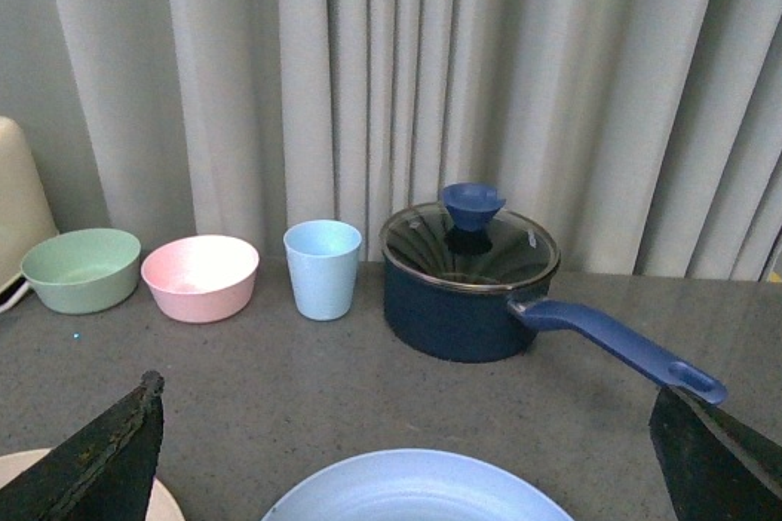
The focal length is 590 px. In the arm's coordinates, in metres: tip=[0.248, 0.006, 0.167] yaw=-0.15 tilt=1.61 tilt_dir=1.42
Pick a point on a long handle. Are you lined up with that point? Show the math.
Long handle: pixel (638, 351)
Spot straight below the gripper: below the picture
Offset right in the picture: about 0.184 m
Offset up in the picture: about 0.258 m
Picture right, in the arm's axes = (cos(yaw), sin(yaw)) = (cos(-0.15), sin(-0.15)) = (0.989, -0.149)
Picture up, in the arm's axes = (-sin(yaw), cos(yaw)) = (0.149, 0.989)
Move = offset right * picture right + offset up * picture up = 0.184 * (0.989, -0.149) + 0.258 * (0.149, 0.989) = (0.220, 0.228) m
New position = tip + move = (0.248, 0.006) + (0.220, 0.228) = (0.468, 0.234) m
Length of the move = sqrt(0.220^2 + 0.228^2) = 0.317 m
Lined up (within 0.02 m)? 0.317 >= 0.02, so no
